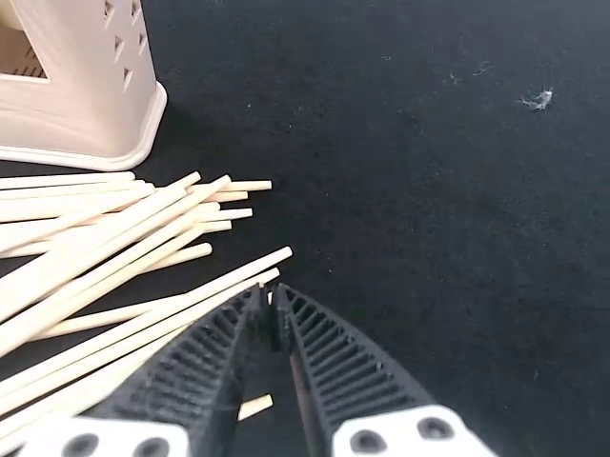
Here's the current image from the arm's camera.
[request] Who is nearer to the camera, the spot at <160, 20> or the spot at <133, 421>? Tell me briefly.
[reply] The spot at <133, 421>, I think.
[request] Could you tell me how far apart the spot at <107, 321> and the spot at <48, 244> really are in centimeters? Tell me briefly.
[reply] About 4.7 cm, straight-line.
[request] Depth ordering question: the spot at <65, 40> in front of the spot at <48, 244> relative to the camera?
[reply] yes
